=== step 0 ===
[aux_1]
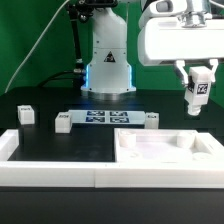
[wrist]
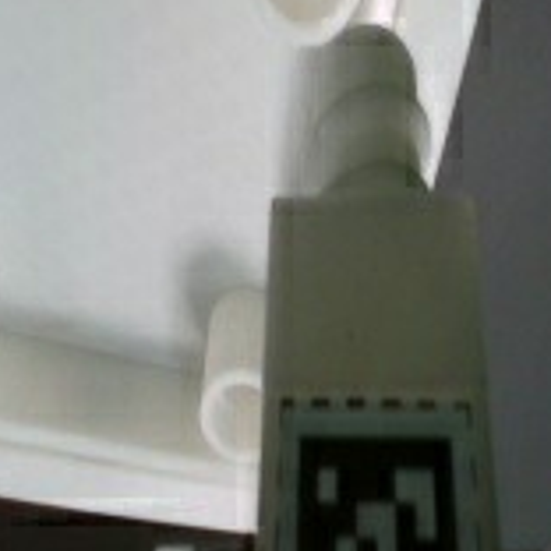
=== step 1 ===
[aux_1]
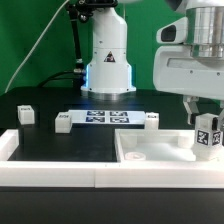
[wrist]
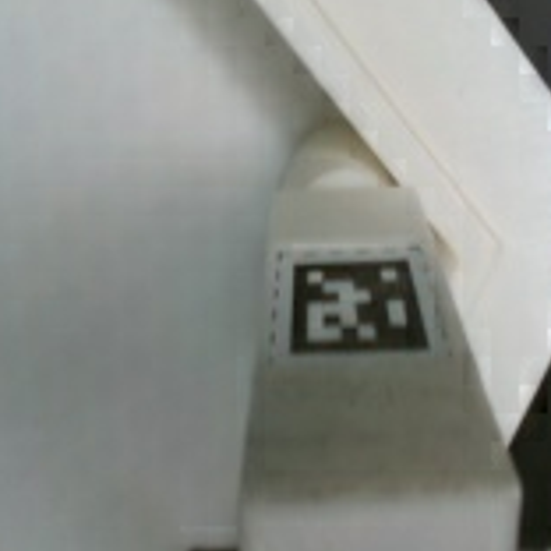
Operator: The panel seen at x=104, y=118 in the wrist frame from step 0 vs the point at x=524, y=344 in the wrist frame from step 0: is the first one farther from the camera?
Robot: no
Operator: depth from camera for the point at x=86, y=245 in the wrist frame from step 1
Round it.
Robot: 6 inches
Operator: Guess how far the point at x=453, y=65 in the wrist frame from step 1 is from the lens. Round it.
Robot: 4 inches
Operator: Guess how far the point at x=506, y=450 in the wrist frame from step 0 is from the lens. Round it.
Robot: 11 inches
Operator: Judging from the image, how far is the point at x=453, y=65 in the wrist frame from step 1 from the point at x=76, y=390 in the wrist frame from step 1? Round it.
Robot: 4 inches
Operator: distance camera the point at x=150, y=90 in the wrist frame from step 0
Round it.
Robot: 8 inches
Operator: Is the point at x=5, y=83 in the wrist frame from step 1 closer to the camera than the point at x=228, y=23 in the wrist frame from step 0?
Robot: yes
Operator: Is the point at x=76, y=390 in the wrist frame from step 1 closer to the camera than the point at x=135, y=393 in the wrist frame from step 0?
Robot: yes
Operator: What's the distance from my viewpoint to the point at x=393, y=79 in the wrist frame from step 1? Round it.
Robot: 5 inches
